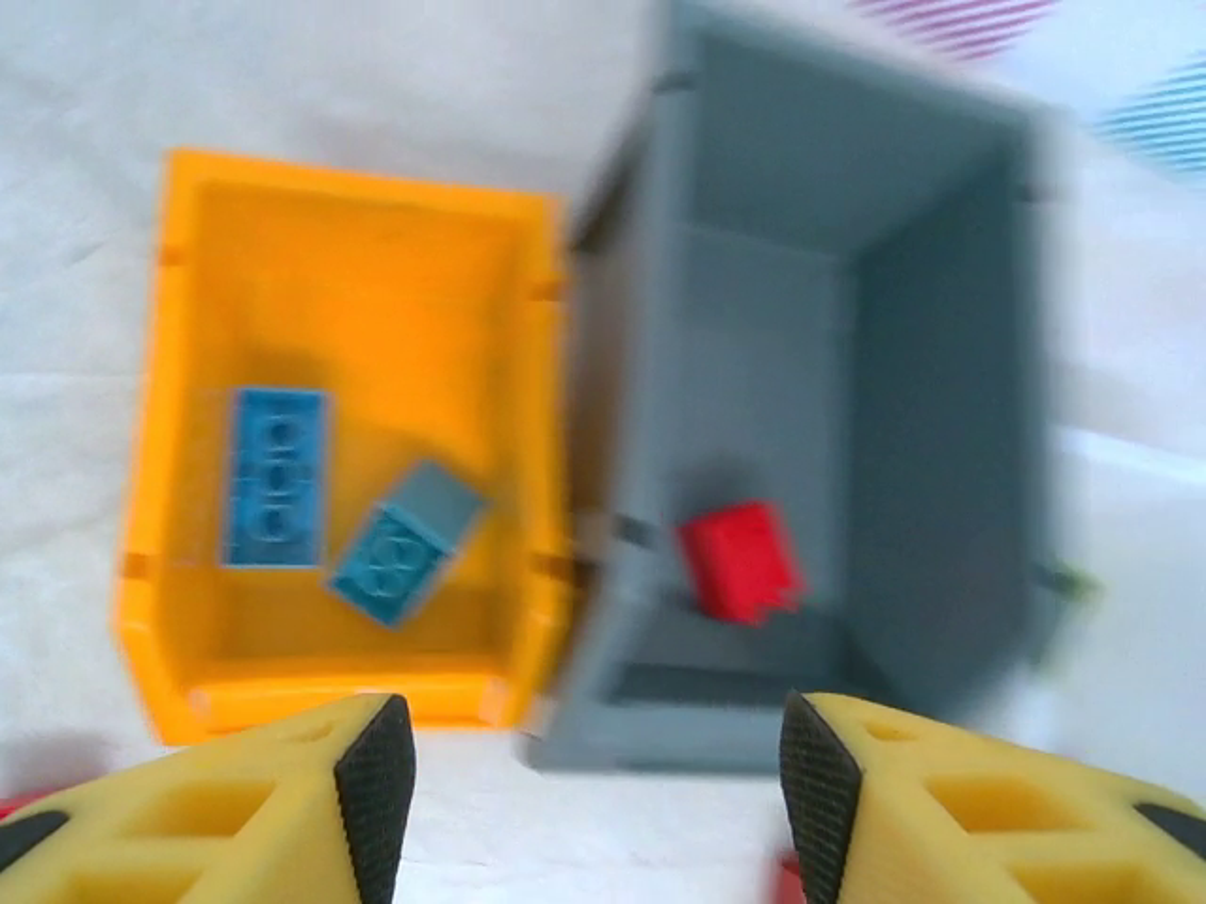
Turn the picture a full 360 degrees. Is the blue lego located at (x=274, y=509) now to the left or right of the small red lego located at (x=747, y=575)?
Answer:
Left.
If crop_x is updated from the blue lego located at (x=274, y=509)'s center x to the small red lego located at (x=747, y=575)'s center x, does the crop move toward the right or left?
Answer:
Right.
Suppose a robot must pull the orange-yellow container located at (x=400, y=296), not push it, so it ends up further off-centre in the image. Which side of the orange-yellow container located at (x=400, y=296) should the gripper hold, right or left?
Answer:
Left.
